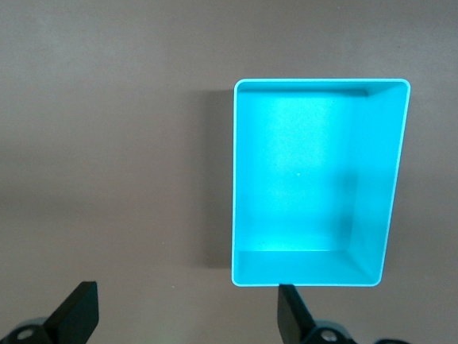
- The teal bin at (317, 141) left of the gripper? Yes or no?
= No
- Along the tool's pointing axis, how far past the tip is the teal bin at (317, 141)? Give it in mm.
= 381
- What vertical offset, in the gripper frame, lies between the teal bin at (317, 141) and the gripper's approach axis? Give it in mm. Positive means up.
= +80
